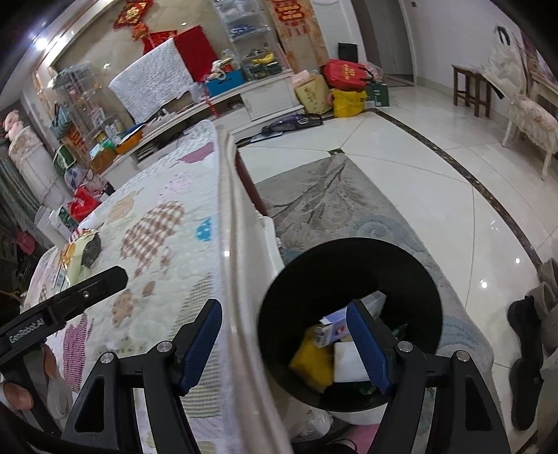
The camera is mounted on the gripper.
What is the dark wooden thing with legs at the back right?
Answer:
Stool
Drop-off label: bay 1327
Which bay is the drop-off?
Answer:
Bay 1327
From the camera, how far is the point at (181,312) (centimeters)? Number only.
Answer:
16.8
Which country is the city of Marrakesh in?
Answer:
Morocco
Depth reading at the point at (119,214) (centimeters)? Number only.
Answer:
36.9
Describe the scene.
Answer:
A black gripper reaches over a round black bin holding a few items, which sits on a grey mat on a shiny pale tiled floor. To the left is a long table with a patterned cover, and behind it are cluttered shelves and counters. Red and yellow items and a dark wooden stool are further back in the room.
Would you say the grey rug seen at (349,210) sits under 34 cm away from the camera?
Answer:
no
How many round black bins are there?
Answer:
One
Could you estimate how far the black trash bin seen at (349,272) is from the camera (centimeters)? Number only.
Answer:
29.3
